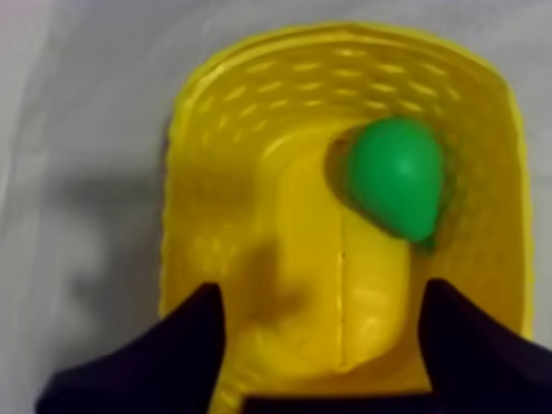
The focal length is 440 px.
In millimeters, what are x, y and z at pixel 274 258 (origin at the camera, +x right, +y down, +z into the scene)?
(-1, 37, 322)

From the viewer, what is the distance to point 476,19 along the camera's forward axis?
0.34m

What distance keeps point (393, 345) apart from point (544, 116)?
0.761 ft

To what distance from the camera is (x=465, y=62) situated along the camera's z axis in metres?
0.22

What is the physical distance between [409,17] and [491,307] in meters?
0.26

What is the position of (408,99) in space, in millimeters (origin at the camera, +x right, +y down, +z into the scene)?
(91, -75, 288)

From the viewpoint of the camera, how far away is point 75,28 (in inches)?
15.37

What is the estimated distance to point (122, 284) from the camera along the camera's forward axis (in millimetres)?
333

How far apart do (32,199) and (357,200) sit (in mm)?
288

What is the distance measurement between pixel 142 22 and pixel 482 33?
0.32 metres

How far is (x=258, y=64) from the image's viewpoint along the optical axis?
9.99 inches

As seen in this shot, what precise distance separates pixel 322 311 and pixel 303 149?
12.3cm

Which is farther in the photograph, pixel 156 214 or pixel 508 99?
pixel 156 214

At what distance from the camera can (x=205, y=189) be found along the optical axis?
0.886 feet

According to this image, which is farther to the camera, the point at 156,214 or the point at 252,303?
the point at 156,214

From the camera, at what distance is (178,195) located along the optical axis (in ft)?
0.77

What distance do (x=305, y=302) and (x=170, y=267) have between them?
0.13m

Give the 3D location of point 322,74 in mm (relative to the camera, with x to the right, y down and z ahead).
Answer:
(29, -86, 275)

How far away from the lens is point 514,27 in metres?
0.34

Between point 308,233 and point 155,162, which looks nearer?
point 308,233

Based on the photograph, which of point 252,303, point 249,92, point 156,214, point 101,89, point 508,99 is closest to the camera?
point 508,99

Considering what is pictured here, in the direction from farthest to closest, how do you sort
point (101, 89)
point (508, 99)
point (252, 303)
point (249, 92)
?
point (101, 89), point (252, 303), point (249, 92), point (508, 99)

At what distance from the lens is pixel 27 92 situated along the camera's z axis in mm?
382
